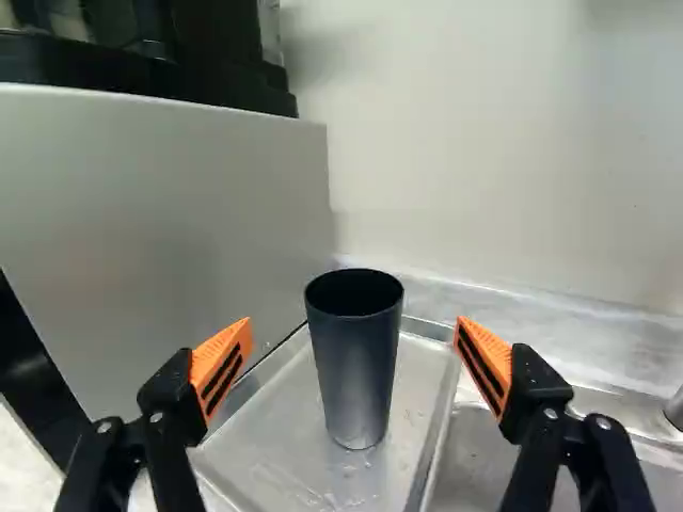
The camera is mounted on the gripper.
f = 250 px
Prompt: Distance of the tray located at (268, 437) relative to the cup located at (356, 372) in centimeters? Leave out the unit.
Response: 15.5

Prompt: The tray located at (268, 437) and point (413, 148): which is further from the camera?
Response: point (413, 148)

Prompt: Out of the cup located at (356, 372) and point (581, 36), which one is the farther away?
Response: point (581, 36)

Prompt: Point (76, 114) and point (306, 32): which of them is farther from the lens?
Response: point (306, 32)

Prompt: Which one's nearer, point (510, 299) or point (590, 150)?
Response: point (590, 150)

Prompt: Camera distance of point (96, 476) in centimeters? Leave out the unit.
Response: 8.3

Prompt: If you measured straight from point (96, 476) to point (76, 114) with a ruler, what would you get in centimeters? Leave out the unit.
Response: 19.5

